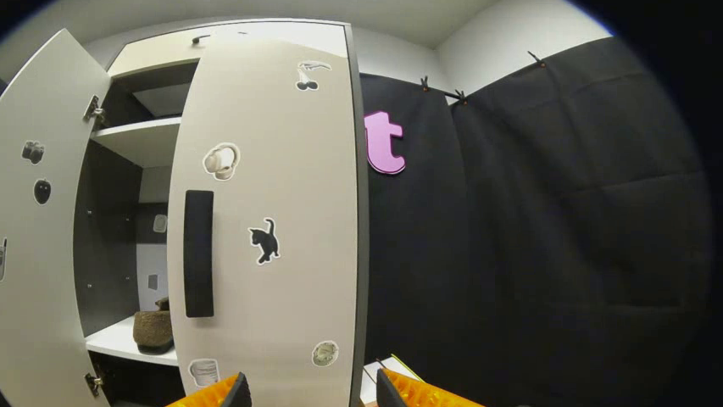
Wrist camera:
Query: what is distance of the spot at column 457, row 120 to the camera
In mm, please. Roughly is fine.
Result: The depth of the spot at column 457, row 120 is 1237 mm.
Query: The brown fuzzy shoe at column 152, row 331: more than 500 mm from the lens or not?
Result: No.
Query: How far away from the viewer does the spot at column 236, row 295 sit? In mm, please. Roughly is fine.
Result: From where the picture was taken, the spot at column 236, row 295 is about 290 mm away.
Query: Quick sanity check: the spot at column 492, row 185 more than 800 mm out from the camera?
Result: Yes.
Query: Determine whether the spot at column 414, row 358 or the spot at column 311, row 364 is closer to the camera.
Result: Between the spot at column 414, row 358 and the spot at column 311, row 364, the one more in the foreground is the spot at column 311, row 364.
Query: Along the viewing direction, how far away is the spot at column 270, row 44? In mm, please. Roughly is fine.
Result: The depth of the spot at column 270, row 44 is 384 mm.
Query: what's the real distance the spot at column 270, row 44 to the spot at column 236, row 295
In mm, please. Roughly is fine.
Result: The straight-line distance between the spot at column 270, row 44 and the spot at column 236, row 295 is 467 mm.
